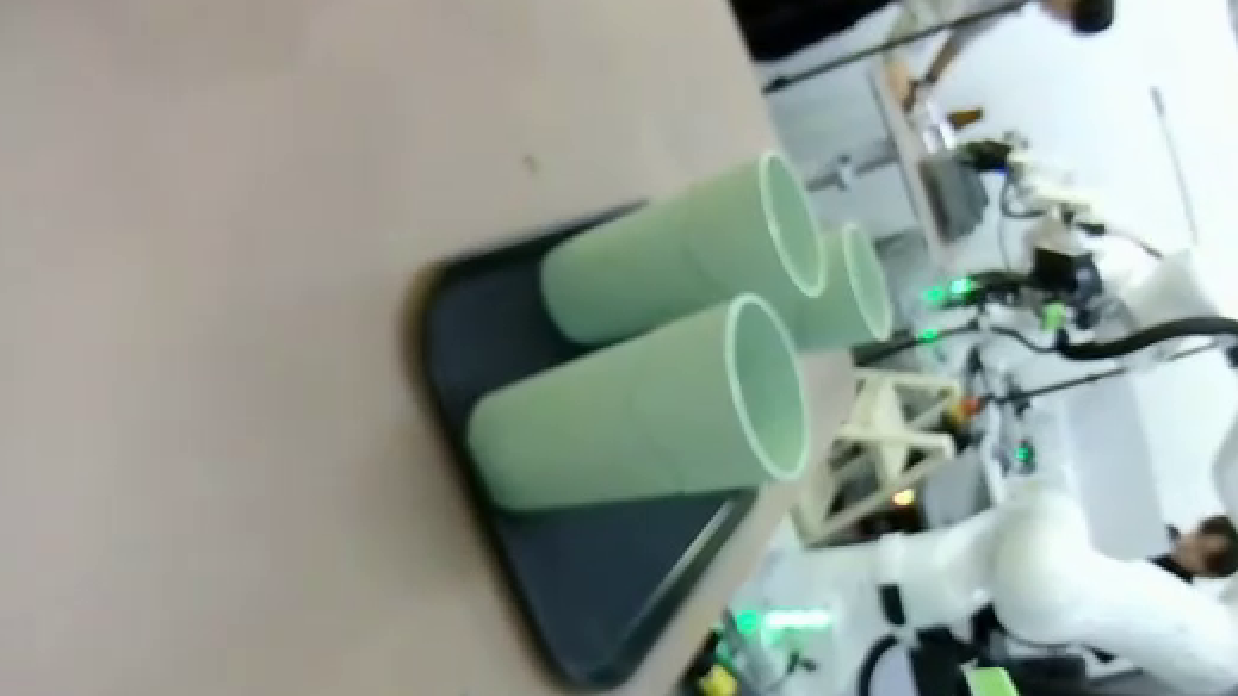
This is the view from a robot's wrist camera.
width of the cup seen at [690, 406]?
0.072 m
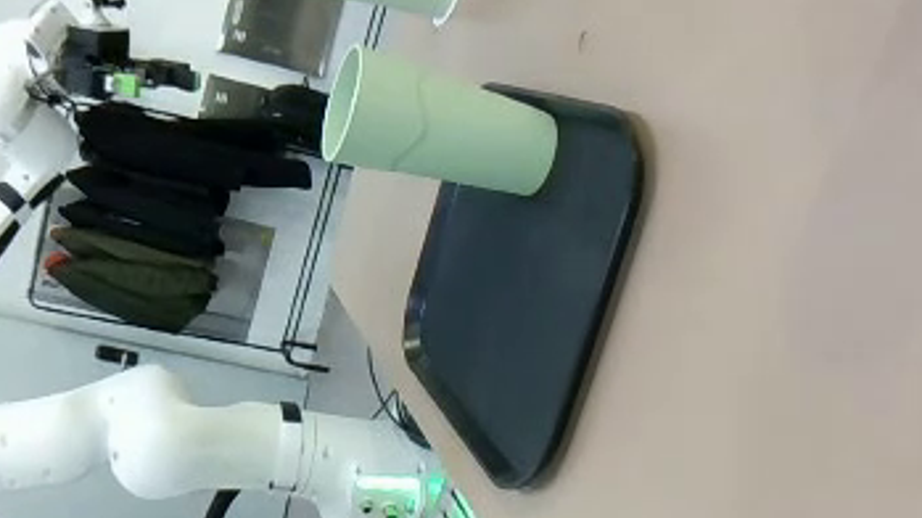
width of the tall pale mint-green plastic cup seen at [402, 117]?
0.069 m
